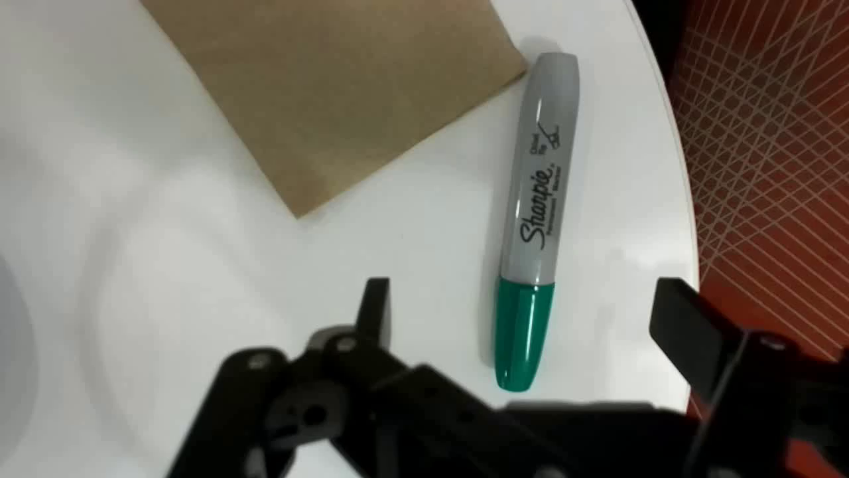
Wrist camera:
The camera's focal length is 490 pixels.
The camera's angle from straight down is 17°.
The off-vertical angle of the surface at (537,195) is 81°.
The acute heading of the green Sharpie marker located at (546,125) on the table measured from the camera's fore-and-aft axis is 1°.
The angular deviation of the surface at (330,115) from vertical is 90°.
